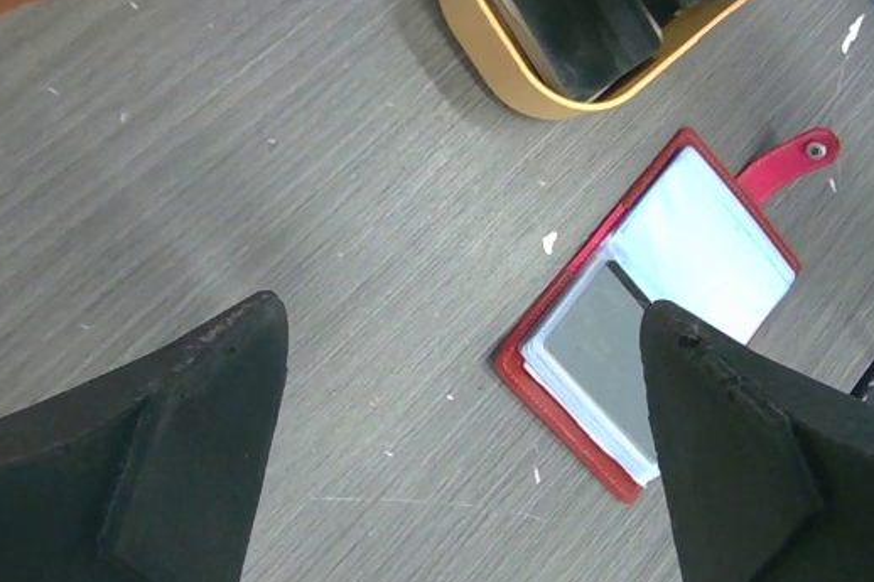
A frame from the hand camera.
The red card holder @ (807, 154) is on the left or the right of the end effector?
right

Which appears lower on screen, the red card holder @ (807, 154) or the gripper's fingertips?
the gripper's fingertips

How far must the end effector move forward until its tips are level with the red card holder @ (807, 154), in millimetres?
180

